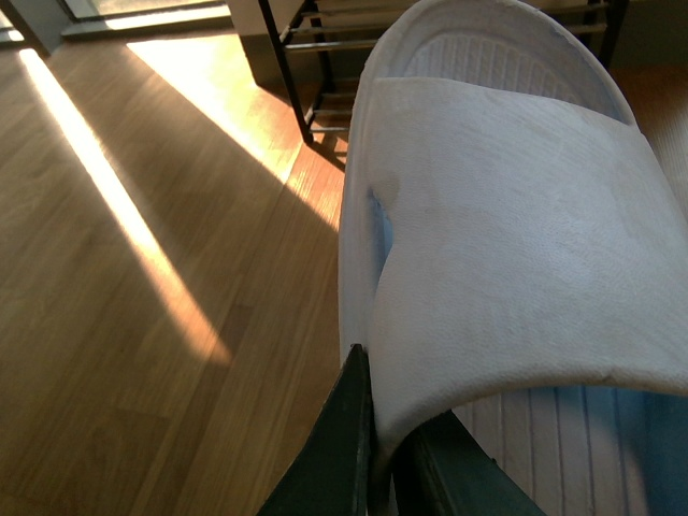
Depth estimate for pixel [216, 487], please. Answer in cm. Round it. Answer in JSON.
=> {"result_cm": 52}
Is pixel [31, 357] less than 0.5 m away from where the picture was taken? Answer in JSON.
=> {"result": false}
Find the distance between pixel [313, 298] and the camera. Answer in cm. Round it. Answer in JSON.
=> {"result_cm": 66}
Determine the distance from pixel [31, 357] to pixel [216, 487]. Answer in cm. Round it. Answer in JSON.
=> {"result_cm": 42}
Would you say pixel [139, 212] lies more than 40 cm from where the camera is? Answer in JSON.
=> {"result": true}
